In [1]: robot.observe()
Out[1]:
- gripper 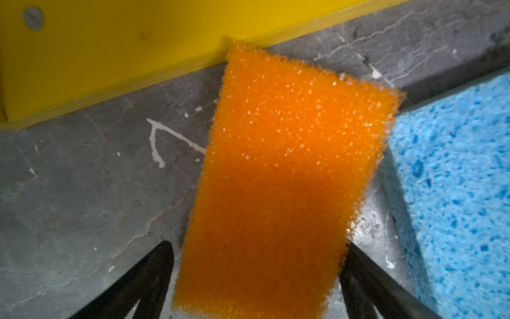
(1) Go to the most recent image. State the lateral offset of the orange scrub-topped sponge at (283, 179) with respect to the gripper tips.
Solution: right: 0.013 meters
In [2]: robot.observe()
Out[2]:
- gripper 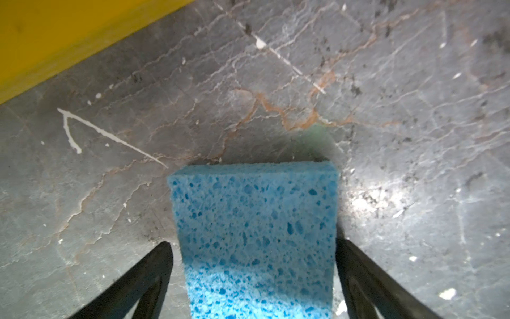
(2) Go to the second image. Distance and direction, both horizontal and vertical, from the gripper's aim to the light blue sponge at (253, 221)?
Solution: right: 0.001 meters, up: 0.025 meters
